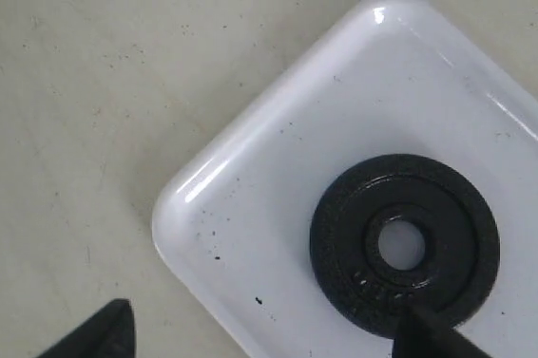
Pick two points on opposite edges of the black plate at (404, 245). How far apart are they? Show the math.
Real size ~ 9.1 cm
Edge pixels: (312, 260), (495, 225)
Size in pixels = sqrt((495 - 312)**2 + (260 - 225)**2) = 186 px
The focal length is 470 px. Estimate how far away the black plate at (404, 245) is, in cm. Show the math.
Depth = focal length * real size / size in pixels = 470 * 9.1 / 186 = 23.0 cm
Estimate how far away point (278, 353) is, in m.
0.238
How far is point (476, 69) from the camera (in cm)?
25.3
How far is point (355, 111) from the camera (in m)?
0.255
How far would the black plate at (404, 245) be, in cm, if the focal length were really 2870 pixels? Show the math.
Depth = focal length * real size / size in pixels = 2870 * 9.1 / 186 = 140.4 cm
